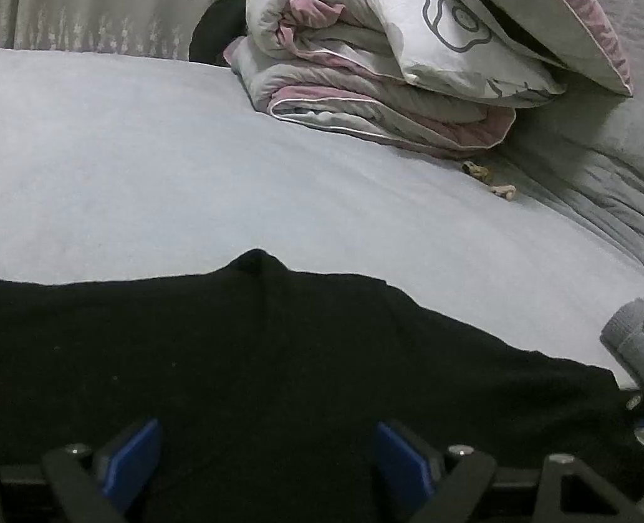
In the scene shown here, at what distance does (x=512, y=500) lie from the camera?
0.277 ft

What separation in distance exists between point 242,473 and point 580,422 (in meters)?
0.172

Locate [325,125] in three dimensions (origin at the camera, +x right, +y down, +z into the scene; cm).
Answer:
(0.8, -21.2, 71.2)

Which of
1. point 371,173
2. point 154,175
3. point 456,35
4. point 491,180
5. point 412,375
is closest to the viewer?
point 412,375

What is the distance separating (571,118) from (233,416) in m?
0.807

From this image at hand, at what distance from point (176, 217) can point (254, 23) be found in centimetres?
58.2

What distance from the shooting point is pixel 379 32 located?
0.718 meters

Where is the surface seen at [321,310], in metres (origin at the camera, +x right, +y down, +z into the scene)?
(0.000, 0.023, 0.224)

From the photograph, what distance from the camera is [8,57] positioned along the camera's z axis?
77.0cm

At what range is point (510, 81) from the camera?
68.6 cm

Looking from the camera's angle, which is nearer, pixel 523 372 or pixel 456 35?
pixel 523 372

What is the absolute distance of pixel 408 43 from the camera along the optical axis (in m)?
0.623

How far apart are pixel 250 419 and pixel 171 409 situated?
0.093 ft

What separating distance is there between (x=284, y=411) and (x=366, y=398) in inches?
1.40

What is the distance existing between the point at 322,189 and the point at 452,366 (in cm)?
24.8

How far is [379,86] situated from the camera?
73.3cm

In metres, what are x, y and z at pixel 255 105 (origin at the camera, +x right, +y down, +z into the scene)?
(-0.101, -0.254, 0.722)

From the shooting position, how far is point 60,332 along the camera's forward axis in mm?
160

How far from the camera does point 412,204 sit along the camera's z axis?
0.473 m

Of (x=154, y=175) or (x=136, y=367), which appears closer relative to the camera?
(x=136, y=367)

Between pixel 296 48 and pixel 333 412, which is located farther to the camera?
pixel 296 48

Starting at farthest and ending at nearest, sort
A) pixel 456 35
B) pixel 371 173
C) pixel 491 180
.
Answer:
pixel 491 180 → pixel 456 35 → pixel 371 173

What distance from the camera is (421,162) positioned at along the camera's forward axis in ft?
2.302
